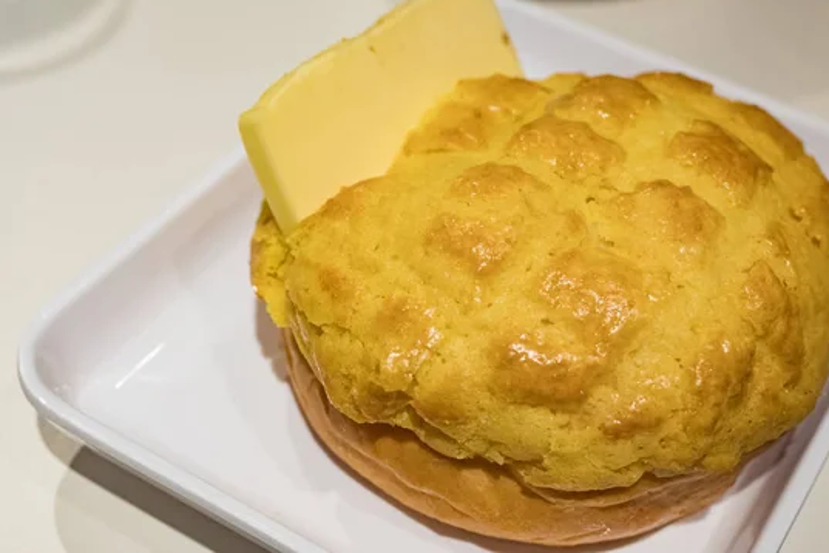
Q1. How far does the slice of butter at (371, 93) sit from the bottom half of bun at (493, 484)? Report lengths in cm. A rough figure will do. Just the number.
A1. 8

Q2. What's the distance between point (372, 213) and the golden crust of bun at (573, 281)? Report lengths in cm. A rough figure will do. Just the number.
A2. 4

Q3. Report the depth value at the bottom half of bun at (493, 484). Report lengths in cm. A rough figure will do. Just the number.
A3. 23

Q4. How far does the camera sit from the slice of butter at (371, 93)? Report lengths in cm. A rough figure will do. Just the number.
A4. 26

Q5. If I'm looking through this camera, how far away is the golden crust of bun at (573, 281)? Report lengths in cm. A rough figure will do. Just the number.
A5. 23

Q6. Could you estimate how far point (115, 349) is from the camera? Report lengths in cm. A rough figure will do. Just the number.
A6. 26

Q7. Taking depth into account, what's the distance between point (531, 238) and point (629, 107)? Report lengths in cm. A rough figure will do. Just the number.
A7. 4

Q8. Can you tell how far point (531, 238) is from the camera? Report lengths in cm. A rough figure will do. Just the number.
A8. 24

